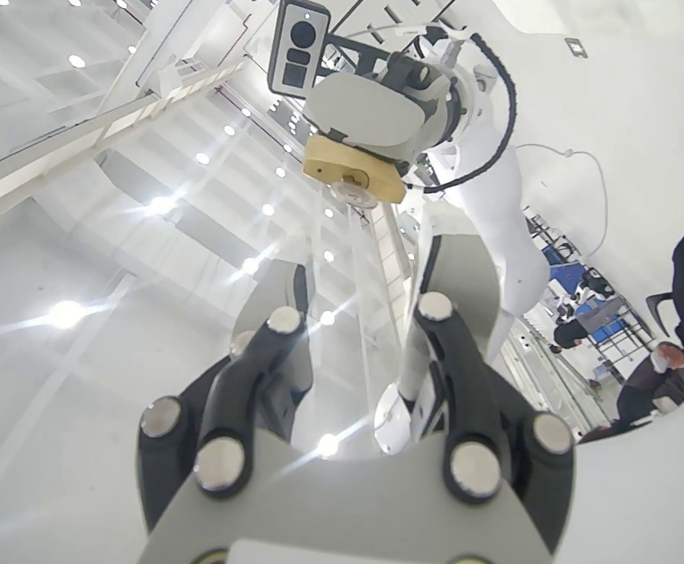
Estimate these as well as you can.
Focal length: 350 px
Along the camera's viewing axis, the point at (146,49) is 4.04 m out.
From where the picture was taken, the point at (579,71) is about 1.79 m away.
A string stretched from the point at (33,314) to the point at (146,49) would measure 3.55 m.
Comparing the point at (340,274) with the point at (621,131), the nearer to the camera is the point at (621,131).
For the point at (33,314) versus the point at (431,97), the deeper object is the point at (33,314).
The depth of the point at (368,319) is 5.28 m.
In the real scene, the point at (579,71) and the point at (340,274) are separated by 4.02 m, point to point.
